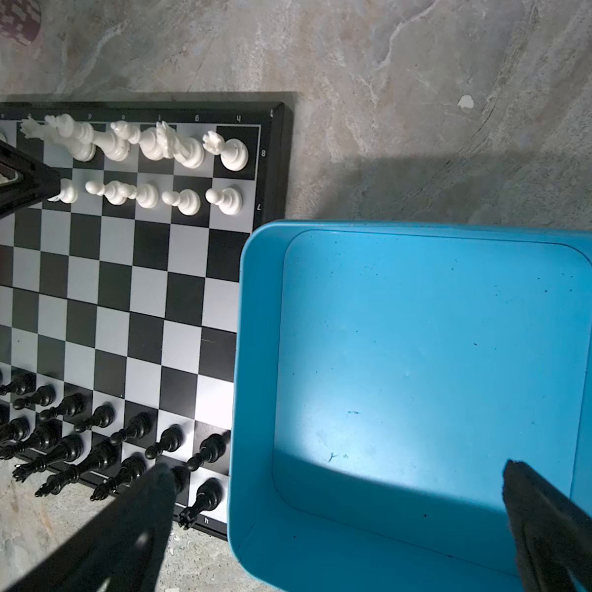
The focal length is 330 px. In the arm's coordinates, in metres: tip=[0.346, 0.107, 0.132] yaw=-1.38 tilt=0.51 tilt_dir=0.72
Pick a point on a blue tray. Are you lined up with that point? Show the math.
Blue tray: at (259, 308)
Spot straight below the gripper: (385, 369)
Error right in the image: about -0.070 m
Error up in the image: about 0.038 m
Image right, in the arm's axes = (cos(yaw), sin(yaw)) = (cos(-1.38), sin(-1.38)) = (0.190, -0.982)
Image up, in the arm's axes = (-sin(yaw), cos(yaw)) = (0.982, 0.190)
Move = error right * image right + error up * image up = -0.070 * (0.190, -0.982) + 0.038 * (0.982, 0.190) = (0.024, 0.076) m
New position = tip + move = (0.346, 0.107) + (0.024, 0.076) = (0.370, 0.183) m
Length of the move = sqrt(0.024^2 + 0.076^2) = 0.080 m
Lined up (within 0.02 m)? 0.080 >= 0.02, so no
